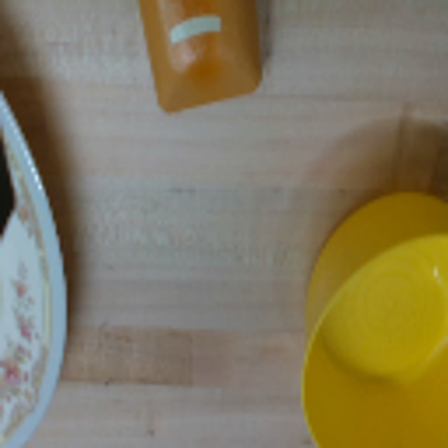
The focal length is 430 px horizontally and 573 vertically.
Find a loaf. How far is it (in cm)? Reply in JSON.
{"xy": [204, 50], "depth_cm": 17.4}
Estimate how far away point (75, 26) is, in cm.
19.5
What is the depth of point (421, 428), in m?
0.246
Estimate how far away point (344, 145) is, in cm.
21.5
